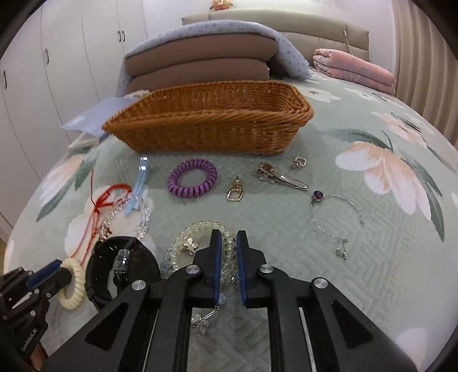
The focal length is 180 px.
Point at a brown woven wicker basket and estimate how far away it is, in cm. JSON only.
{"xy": [250, 116], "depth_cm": 15.5}
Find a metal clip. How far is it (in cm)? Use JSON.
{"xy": [268, 173], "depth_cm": 18.1}
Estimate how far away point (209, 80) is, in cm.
57.8
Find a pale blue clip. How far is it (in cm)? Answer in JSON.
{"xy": [143, 166], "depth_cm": 19.8}
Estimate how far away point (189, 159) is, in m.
0.219
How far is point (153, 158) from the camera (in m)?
0.233
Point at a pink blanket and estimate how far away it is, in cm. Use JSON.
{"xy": [333, 58], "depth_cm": 76.1}
